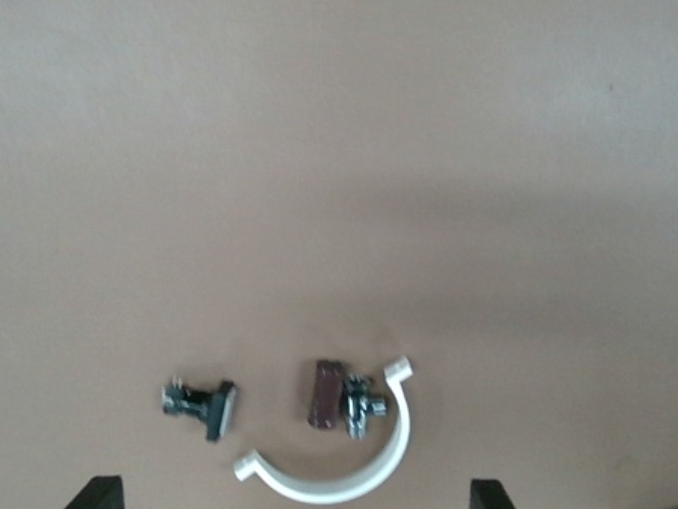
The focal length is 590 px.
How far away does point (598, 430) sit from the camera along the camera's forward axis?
0.60 m

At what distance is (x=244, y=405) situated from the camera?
55.5 cm

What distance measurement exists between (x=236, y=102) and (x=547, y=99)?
0.27 metres

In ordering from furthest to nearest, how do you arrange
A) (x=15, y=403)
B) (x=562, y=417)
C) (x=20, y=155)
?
(x=562, y=417) → (x=15, y=403) → (x=20, y=155)

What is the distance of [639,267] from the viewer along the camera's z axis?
0.56 meters

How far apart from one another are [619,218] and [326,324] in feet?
0.96

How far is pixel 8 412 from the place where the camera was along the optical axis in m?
0.53

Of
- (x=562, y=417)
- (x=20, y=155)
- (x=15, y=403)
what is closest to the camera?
(x=20, y=155)

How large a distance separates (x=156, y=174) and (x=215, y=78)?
0.311ft

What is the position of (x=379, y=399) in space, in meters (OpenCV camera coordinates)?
(0.038, 0.138, 0.554)

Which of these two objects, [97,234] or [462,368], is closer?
[97,234]

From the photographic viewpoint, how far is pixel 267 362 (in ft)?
1.80

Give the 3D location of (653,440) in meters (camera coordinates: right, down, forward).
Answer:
(0.332, 0.196, 0.609)

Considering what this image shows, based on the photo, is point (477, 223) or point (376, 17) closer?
point (376, 17)

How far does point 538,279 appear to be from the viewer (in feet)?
1.83

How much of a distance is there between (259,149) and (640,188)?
1.152 feet

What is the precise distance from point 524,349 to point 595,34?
29.0cm

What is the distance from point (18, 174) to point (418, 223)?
345 mm

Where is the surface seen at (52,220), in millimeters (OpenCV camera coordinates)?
(-246, -29, 501)

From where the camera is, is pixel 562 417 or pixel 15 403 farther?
pixel 562 417

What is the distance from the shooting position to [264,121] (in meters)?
0.50

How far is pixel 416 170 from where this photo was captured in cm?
52.3

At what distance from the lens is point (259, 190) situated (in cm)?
51.3
